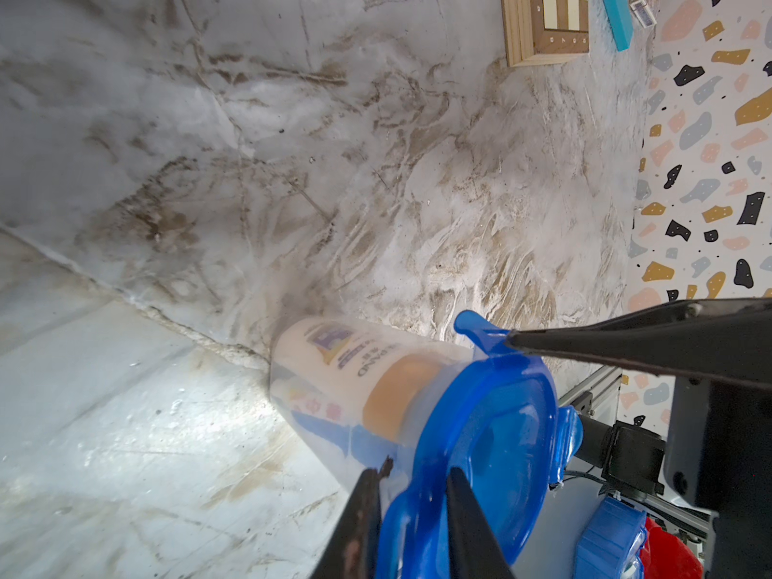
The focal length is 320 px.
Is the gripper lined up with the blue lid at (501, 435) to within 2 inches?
yep
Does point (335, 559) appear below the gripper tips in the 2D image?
yep
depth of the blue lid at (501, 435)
approx. 4.8 inches
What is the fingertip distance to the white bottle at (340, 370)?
approx. 2.6 inches
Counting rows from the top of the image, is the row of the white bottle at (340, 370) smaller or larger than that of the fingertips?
smaller
